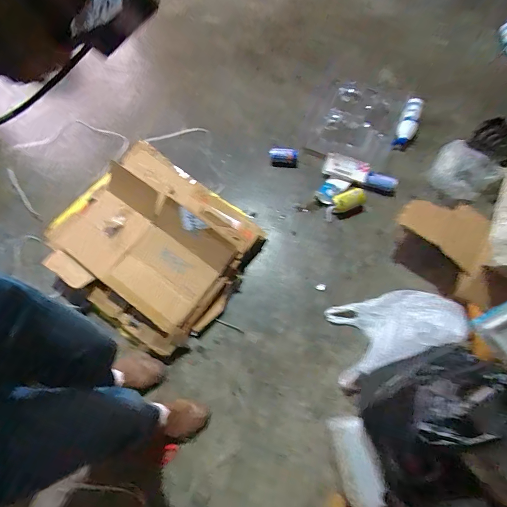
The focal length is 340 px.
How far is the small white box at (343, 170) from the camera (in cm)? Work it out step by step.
Opposite edges: (324, 162), (367, 175)
Actual size ≈ 17.1 cm
Size in the image = sqrt((367 - 324)^2 + (175 - 162)^2) = 45 px
Distance = focal length * actual size / size in the image = 340 * 17.1 / 45 = 129.2 cm
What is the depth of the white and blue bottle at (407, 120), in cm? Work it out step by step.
Opposite edges: (415, 97), (401, 150)
Actual size ≈ 21.0 cm
Size in the image = sqrt((415 - 401)^2 + (150 - 97)^2) = 55 px
Distance = focal length * actual size / size in the image = 340 * 21.0 / 55 = 129.8 cm
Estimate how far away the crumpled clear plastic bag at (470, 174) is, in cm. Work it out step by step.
Opposite edges: (438, 151), (490, 187)
Actual size ≈ 21.9 cm
Size in the image = sqrt((490 - 438)^2 + (187 - 151)^2) = 63 px
Distance = focal length * actual size / size in the image = 340 * 21.9 / 63 = 118.2 cm
